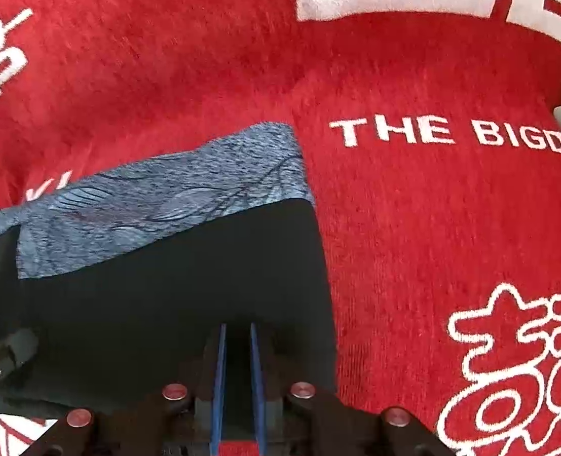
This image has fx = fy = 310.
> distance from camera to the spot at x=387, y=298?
16.6 centimeters
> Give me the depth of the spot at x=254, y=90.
23.3 centimeters
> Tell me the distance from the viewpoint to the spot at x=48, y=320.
15.5 centimeters
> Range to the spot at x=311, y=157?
21.1 centimeters
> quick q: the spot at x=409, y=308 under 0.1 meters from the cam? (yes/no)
No
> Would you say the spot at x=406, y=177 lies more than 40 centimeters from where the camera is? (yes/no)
No
